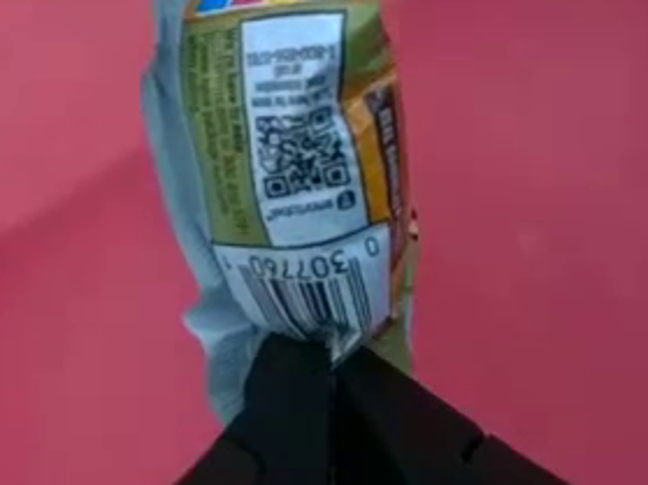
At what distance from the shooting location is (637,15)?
0.538 ft

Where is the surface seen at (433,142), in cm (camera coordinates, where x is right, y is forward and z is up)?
(2.4, 17.5, 2.3)

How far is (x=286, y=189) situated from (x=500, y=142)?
0.294 feet

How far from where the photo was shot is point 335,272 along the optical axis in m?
0.096

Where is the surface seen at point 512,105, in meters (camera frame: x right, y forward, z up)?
(0.041, 0.170, 0.030)

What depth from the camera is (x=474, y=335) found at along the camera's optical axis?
172 millimetres

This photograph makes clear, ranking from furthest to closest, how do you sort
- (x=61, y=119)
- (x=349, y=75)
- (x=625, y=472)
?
1. (x=61, y=119)
2. (x=625, y=472)
3. (x=349, y=75)

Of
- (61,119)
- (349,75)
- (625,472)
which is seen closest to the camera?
(349,75)

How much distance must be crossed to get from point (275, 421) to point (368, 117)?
3.9 centimetres

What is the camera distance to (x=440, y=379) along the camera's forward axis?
0.574 ft

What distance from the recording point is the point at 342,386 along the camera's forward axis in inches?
3.53

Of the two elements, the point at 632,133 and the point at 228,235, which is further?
the point at 632,133

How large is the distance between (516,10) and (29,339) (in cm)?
14.9

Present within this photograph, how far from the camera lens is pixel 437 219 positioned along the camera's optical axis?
0.174 m

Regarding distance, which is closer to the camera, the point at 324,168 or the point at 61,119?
the point at 324,168

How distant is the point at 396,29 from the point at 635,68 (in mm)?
52

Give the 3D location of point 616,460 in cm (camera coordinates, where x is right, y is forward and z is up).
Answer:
(6.0, 16.2, -4.5)

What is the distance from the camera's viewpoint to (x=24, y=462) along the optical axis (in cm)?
19.8

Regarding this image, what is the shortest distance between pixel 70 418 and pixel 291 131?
135 mm

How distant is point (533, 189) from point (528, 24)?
37 mm

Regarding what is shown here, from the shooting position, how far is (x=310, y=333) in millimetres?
98

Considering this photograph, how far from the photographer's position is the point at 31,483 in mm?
197

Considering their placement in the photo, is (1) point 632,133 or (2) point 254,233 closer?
(2) point 254,233
